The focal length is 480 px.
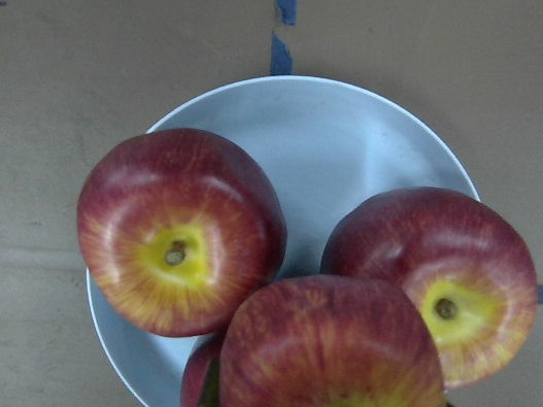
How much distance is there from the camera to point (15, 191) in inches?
9.07

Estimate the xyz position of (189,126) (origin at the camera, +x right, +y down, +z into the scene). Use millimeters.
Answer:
(-35, -33, 206)

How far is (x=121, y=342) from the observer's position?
22.7cm

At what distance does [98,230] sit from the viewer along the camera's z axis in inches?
6.35

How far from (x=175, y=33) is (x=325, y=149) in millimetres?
85

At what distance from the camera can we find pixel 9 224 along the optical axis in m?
0.233

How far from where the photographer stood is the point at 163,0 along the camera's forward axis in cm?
21.4

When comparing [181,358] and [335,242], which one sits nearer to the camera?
[335,242]

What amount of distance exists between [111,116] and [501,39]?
181 millimetres

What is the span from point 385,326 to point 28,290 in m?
0.193

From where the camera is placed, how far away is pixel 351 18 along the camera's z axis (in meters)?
0.214

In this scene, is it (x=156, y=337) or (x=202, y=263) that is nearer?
(x=202, y=263)

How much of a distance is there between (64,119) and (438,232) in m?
0.172

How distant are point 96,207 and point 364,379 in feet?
0.335

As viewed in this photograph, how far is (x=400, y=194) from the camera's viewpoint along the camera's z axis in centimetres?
18.8

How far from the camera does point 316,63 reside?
0.713 ft

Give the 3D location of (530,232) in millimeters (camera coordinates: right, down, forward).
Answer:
(126, 14, 232)

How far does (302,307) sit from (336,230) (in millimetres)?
78

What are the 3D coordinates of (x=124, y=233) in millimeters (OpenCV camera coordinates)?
(-49, 10, 160)

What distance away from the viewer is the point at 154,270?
6.38 inches

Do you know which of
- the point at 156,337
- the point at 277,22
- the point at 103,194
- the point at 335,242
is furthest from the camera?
the point at 156,337

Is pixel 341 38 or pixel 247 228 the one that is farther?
pixel 341 38

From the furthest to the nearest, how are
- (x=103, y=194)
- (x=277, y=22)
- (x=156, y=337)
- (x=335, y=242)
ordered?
(x=156, y=337) → (x=277, y=22) → (x=335, y=242) → (x=103, y=194)
